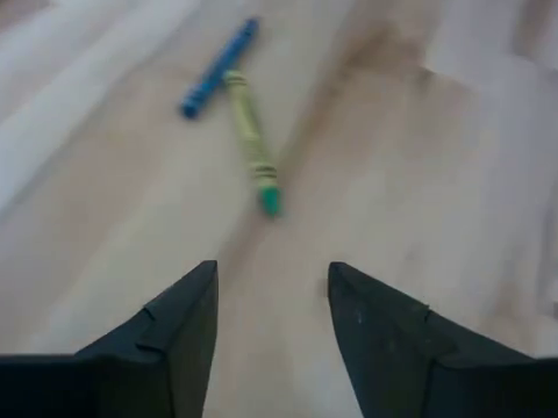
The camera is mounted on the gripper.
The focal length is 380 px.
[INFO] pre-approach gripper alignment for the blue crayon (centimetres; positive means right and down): [-3.4, -4.4]
